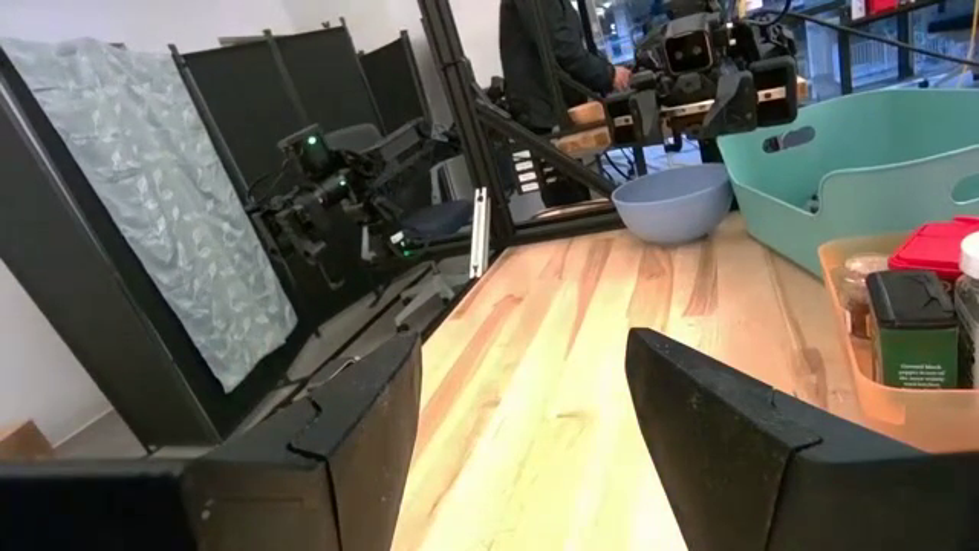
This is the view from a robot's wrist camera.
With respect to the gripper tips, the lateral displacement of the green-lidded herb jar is 20.3 cm to the right.
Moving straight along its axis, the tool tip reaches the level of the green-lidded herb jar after 13.0 cm.
